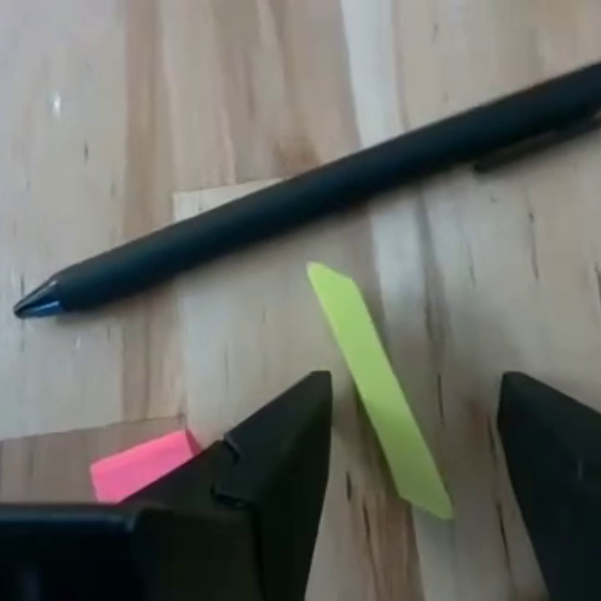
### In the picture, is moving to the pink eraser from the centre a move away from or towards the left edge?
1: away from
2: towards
2

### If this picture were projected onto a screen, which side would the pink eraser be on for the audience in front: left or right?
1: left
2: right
1

